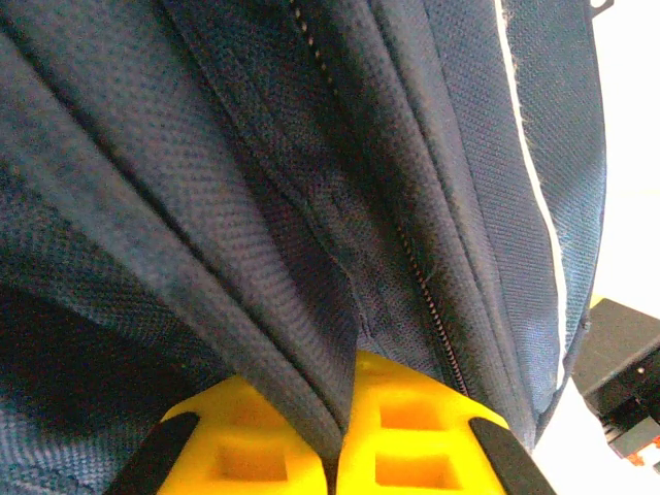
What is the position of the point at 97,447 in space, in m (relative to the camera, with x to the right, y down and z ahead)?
(-0.044, 0.038, 0.076)

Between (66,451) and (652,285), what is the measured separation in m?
0.85

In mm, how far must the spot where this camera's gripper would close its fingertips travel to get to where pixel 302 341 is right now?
43

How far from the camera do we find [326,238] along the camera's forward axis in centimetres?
7.2

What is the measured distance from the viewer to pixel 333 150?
0.213 feet

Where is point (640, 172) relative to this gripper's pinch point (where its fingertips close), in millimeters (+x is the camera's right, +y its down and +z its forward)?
(548, -158, 607)

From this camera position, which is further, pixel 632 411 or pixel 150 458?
pixel 632 411

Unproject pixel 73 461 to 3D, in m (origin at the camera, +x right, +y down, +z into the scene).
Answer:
(-0.047, 0.040, 0.073)

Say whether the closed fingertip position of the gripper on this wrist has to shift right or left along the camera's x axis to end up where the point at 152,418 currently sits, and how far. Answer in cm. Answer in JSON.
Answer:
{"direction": "left", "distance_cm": 3.7}

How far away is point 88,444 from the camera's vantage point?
7.5cm

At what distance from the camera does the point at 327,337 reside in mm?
65

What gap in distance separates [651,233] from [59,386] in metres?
0.90

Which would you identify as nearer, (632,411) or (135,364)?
(135,364)

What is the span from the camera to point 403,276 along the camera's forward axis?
0.248ft

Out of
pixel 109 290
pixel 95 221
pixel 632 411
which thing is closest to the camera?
pixel 95 221

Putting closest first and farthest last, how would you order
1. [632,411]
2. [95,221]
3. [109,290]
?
[95,221] < [109,290] < [632,411]

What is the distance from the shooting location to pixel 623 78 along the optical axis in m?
0.55

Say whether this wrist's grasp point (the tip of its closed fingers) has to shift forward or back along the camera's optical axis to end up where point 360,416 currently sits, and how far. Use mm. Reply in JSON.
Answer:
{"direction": "back", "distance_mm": 32}

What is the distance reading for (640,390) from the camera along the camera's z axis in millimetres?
212

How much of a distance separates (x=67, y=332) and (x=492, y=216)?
85 mm

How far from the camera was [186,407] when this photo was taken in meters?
0.07

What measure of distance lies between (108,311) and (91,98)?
1.64 inches

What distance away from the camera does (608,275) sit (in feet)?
2.36

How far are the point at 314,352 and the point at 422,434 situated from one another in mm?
20

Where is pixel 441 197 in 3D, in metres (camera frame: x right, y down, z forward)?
(0.018, -0.007, 0.063)

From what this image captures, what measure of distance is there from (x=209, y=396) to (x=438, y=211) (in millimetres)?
49

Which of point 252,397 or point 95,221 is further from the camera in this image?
point 252,397
